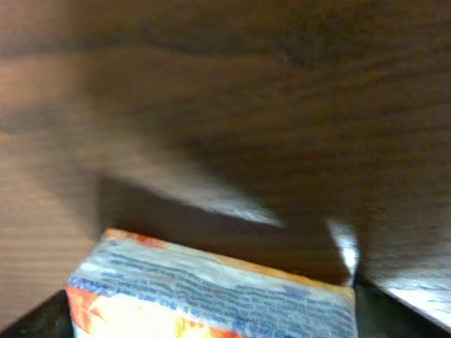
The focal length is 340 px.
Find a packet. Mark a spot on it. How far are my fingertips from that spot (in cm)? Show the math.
Where the fingertips would meet: pixel (206, 314), depth ~ 9.5 cm
Packet: pixel (187, 315), depth ~ 7.6 cm
Forward = object depth - fingertip depth = 7.6 - 9.5 = -1.9 cm
Right of the fingertips ~ -0.4 cm
Down from the fingertips ~ -0.7 cm
Distance = sqrt(forward**2 + right**2 + down**2) = sqrt((-1.9)**2 + (-0.4)**2 + (-0.7)**2) = 2.1 cm
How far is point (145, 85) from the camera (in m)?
0.085
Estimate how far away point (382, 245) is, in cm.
8.7
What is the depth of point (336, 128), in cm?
7.8
